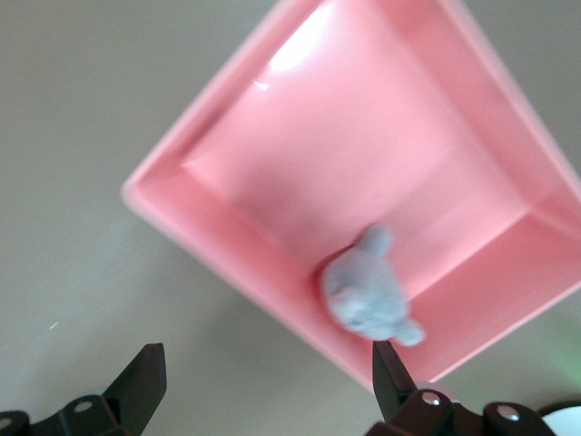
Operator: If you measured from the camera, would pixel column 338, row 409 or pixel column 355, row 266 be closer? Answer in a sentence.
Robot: Comparing pixel column 338, row 409 and pixel column 355, row 266, the smaller distance from the camera belongs to pixel column 355, row 266.
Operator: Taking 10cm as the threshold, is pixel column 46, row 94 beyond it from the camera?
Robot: yep
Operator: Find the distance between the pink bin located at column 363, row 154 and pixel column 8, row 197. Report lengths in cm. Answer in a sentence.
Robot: Between the pink bin located at column 363, row 154 and pixel column 8, row 197, the distance is 36.0cm.
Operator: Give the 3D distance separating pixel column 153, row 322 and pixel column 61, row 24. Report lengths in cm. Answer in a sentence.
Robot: A straight line from pixel column 153, row 322 to pixel column 61, row 24 would be 31.7cm long.
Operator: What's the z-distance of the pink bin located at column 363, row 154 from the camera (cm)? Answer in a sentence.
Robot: From where the picture was taken, the pink bin located at column 363, row 154 is about 34.5cm away.
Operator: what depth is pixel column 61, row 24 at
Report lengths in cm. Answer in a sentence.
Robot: Pixel column 61, row 24 has a depth from the camera of 29.1cm.
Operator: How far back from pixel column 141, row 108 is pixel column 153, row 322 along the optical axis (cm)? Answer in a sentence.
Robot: The depth of pixel column 153, row 322 exceeds that of pixel column 141, row 108 by 10.2cm.
